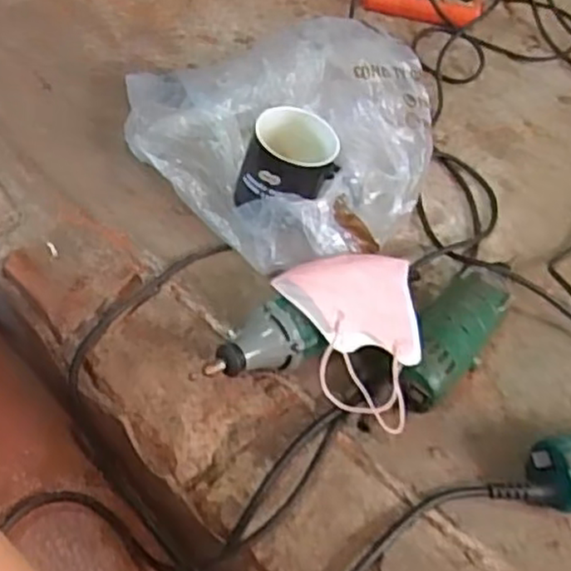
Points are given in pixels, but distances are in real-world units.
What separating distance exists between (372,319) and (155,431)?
18.5 cm

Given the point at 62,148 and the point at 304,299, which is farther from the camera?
the point at 62,148

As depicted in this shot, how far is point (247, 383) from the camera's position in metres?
0.540

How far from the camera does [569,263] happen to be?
0.743 meters

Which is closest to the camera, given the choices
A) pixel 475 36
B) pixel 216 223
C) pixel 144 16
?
pixel 216 223

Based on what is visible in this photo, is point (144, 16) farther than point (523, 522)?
Yes

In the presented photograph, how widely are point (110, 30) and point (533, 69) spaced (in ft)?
1.994

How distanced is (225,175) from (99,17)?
36.8cm

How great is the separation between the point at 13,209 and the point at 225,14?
1.626ft

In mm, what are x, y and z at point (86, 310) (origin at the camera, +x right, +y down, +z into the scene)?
(-167, 21, 542)

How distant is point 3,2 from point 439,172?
2.052 ft

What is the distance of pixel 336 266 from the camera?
0.561 metres

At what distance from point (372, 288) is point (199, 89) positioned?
314mm

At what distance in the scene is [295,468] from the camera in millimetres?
504

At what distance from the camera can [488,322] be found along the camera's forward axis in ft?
1.984

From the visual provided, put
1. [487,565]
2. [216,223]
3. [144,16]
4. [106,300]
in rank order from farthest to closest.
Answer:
[144,16], [216,223], [106,300], [487,565]

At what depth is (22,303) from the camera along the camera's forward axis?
21.73 inches

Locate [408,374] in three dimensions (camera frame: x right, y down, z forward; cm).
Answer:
(8.8, 6.3, 54.3)

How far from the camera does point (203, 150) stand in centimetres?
69.4

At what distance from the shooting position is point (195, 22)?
0.888 meters

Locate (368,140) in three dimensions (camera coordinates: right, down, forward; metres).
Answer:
(0.074, -0.135, 0.613)

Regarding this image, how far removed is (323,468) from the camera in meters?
0.505

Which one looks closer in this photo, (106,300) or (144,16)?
(106,300)
